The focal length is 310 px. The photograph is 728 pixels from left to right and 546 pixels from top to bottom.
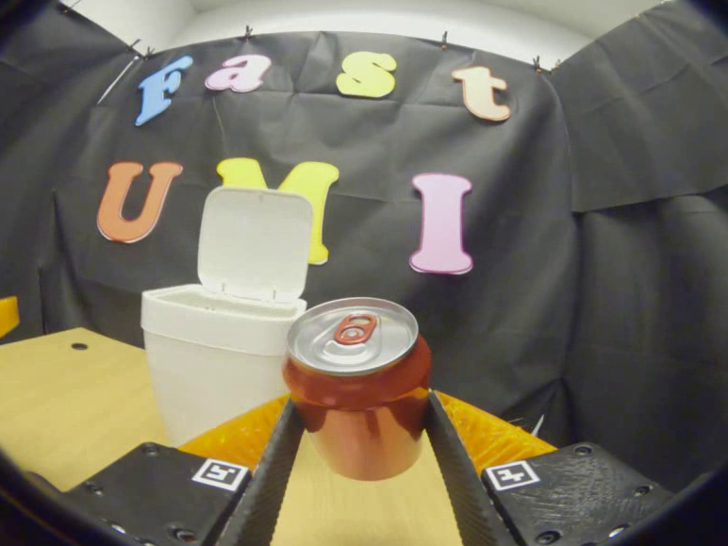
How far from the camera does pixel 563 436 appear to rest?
0.639m

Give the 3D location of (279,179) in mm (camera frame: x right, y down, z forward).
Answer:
(-233, -289, 770)

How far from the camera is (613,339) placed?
22.37 inches

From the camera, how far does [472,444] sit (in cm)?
8.9

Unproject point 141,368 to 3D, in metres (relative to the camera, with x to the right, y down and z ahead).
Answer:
(-0.572, 0.283, 0.585)

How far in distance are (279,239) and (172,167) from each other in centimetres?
60.7

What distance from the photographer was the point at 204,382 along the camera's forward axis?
0.986 feet

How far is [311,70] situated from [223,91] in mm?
317

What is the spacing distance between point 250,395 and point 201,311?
12.6cm

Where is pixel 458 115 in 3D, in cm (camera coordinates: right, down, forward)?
(29.1, -54.8, 77.9)

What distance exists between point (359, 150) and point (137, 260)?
0.765 meters

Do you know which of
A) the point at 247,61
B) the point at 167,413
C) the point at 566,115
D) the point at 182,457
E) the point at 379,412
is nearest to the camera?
the point at 182,457

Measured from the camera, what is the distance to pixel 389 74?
80.4 centimetres

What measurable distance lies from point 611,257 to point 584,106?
0.564m

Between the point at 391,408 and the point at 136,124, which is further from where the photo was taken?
the point at 136,124

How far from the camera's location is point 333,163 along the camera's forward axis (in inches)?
31.01

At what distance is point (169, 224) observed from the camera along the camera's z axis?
0.736m

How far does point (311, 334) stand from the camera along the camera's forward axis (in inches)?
4.82

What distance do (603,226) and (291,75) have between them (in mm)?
1112

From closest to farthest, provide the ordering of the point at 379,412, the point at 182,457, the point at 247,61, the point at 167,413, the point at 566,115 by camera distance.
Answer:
the point at 182,457, the point at 379,412, the point at 167,413, the point at 566,115, the point at 247,61

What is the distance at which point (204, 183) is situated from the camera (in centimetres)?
75.1

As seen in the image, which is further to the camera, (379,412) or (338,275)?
(338,275)

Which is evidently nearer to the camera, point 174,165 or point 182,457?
point 182,457
